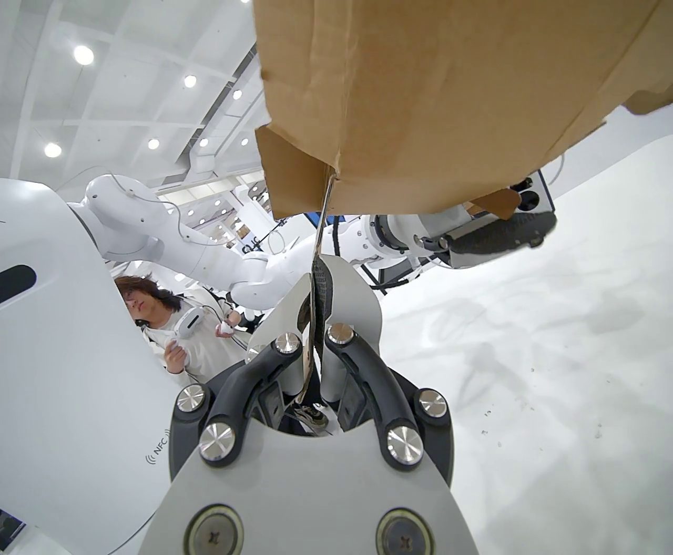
- Compute the depth of point (132,214) in camera coordinates. Report lengths in centimetres.
- 38 centimetres
- closest to cam between point (579,296) and point (149,8)?
- point (579,296)
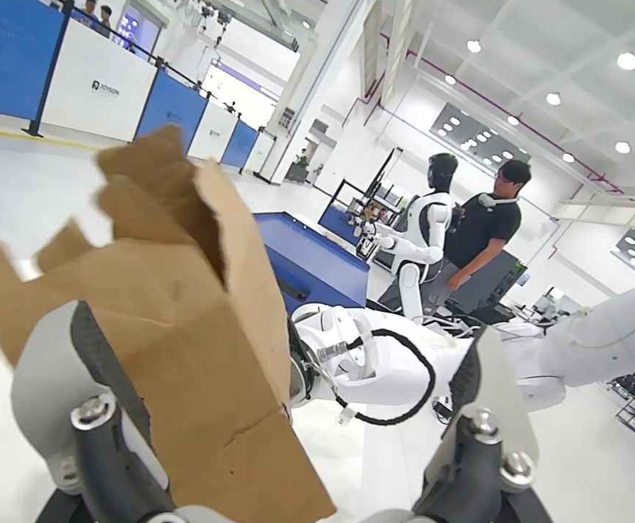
- Compute the depth of point (77,22) in camera coordinates. Report lengths in centimetres.
- 291 centimetres
- closest to cam between point (295,274) and point (260,6)?
- point (295,274)
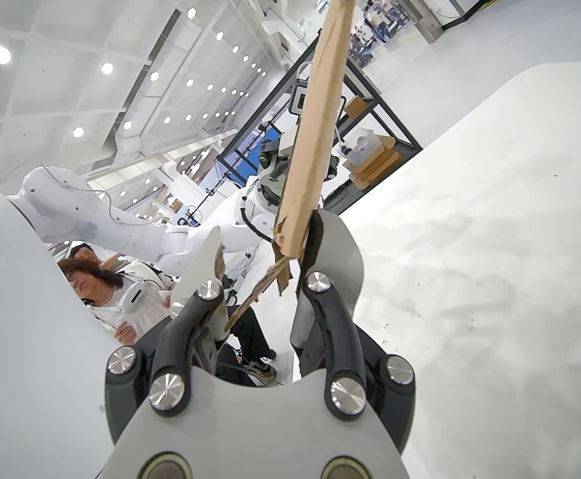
- Compute the depth of point (313,477) in camera coordinates. Report lengths in centimetres.
- 5 centimetres
- closest to cam between point (88,113) and point (38,123)?
- point (38,123)
